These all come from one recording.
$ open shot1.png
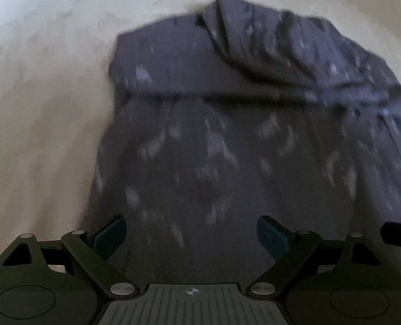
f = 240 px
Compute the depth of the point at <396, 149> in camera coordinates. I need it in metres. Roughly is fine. Close to 0.24 m.
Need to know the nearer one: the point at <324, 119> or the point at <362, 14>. The point at <324, 119> is in front.
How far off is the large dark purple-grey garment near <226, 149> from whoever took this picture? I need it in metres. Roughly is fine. Estimated at 0.22 m.
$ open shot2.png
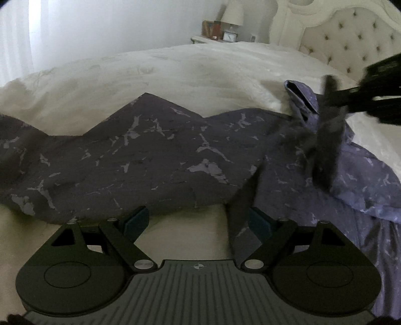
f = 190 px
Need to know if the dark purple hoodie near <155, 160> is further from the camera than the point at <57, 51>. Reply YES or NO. NO
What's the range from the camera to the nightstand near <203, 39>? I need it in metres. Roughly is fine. Its depth is about 1.29 m.
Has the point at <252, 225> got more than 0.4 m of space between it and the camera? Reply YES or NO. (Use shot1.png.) NO
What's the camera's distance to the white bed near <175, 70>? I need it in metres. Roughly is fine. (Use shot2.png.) Maybe 0.44 m.
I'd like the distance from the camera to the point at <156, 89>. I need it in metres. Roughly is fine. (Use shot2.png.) It's roughly 0.35 m from the lens.
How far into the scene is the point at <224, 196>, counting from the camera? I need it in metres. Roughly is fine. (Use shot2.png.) The camera is 0.18 m from the point at <224, 196>.
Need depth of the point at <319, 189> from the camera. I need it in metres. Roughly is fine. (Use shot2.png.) Around 0.24 m.
